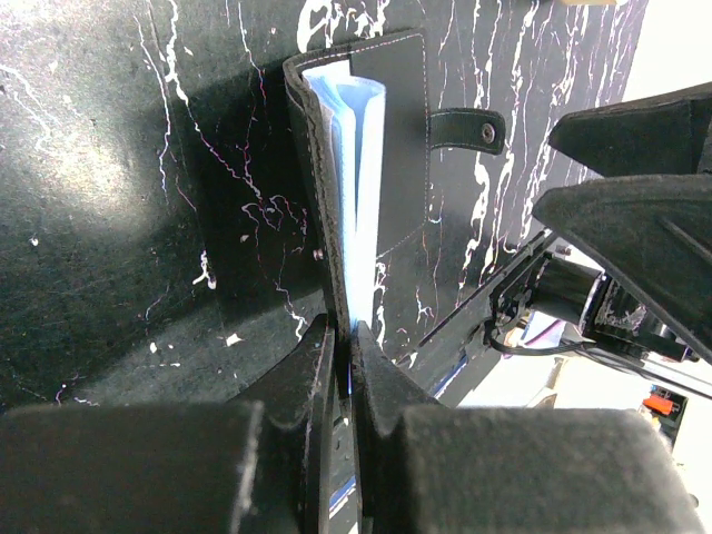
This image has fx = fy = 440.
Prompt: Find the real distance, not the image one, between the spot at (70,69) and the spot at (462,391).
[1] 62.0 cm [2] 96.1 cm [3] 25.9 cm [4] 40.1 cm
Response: [4]

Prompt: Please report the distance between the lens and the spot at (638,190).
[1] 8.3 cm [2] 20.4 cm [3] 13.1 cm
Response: [3]

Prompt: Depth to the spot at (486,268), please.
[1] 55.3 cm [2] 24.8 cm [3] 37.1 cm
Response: [3]

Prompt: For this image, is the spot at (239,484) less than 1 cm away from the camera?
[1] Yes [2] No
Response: [2]

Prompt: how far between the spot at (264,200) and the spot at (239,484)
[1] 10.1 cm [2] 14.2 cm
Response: [2]

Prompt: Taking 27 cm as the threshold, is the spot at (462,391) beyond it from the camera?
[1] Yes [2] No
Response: [1]

